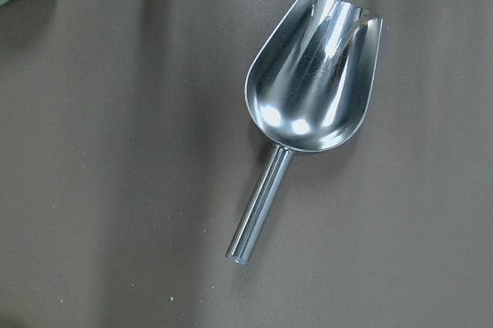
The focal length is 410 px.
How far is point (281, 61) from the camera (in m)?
0.336
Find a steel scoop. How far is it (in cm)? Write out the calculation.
Location: (309, 85)
Endpoints: (235, 261), (346, 2)
Size in the image = √((346 − 235)² + (261 − 2)²) = 282 px
Real size ≈ 23.1 cm
Depth = focal length × real size ÷ size in the image = 410 × 23.1 ÷ 282 = 33.6 cm
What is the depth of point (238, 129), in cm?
36.5
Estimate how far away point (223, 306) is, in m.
0.365
